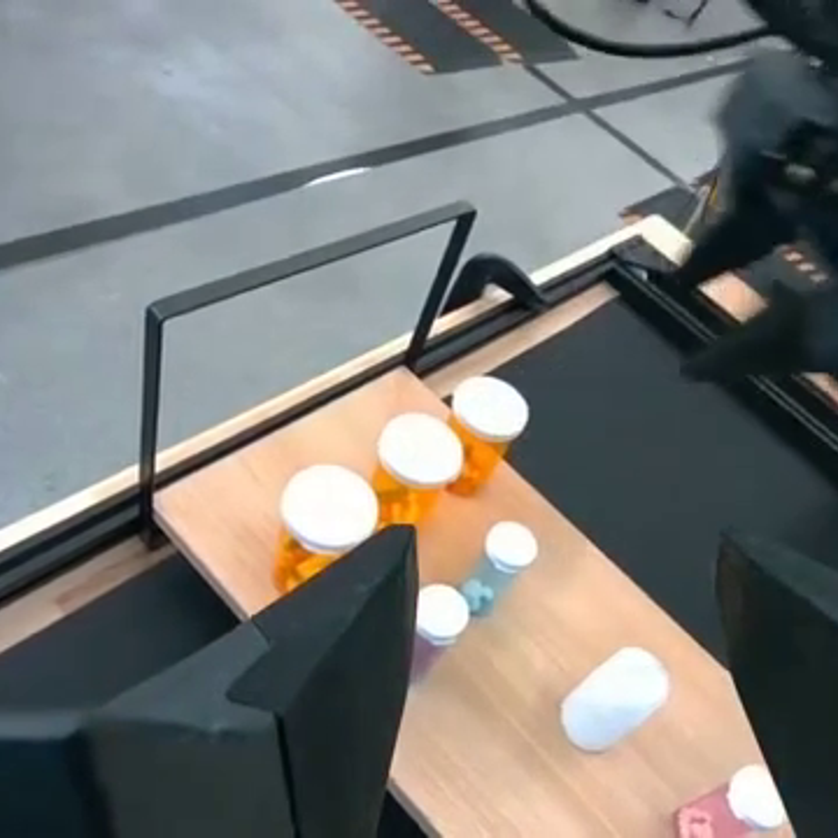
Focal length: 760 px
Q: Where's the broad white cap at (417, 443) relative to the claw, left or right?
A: Should be left.
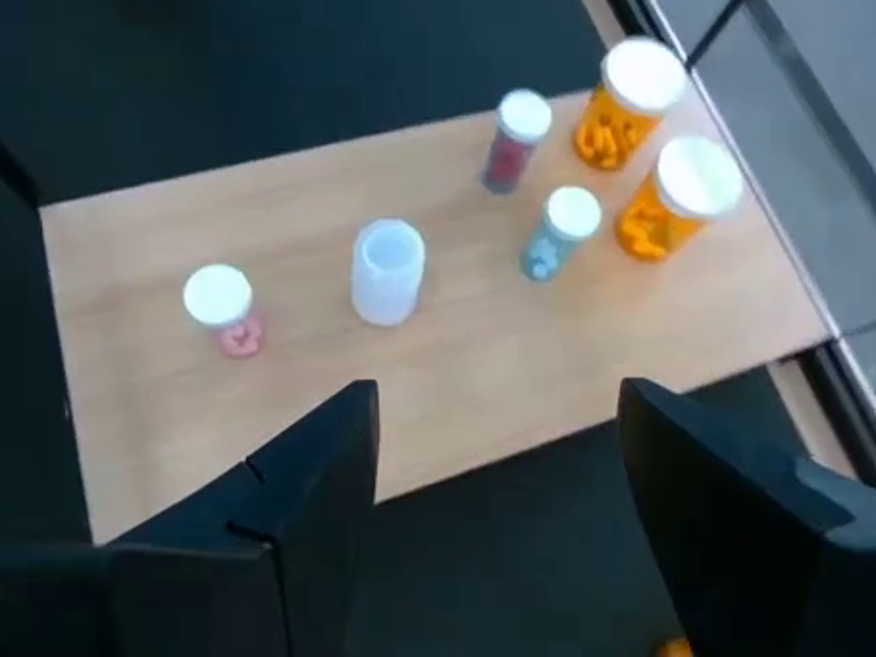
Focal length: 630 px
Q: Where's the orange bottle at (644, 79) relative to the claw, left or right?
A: Should be right.
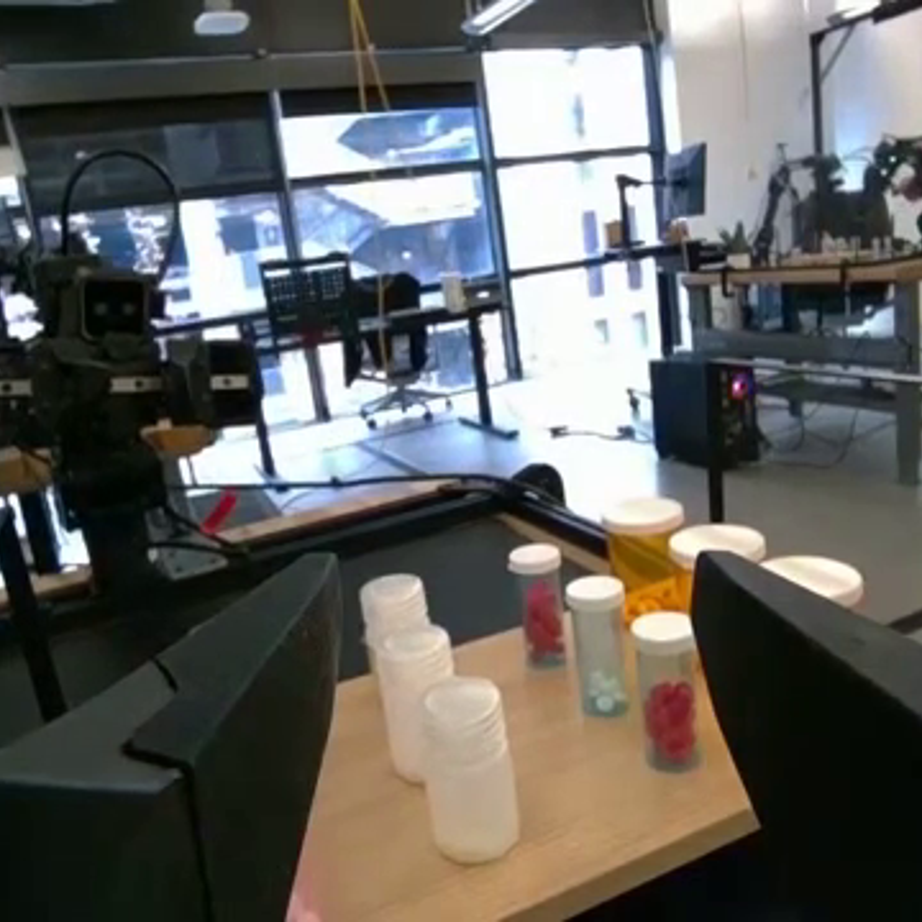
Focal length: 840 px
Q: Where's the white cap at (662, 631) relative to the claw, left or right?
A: Should be right.
